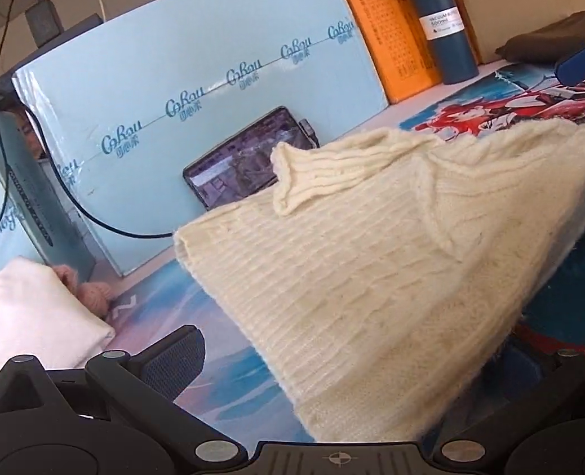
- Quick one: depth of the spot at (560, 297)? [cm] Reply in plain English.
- The distance from the camera to the spot at (560, 297) is 14.7 cm.
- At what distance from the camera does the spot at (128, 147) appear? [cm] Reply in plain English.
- Along the camera's viewing axis, the spot at (128, 147) is 45.6 cm out.
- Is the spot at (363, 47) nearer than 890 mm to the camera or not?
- yep
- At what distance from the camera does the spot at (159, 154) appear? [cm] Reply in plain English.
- The spot at (159, 154) sits 47.5 cm from the camera.
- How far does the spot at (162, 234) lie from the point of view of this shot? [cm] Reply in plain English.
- The range from the camera to the spot at (162, 234) is 48.9 cm.
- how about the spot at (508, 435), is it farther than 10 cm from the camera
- nope
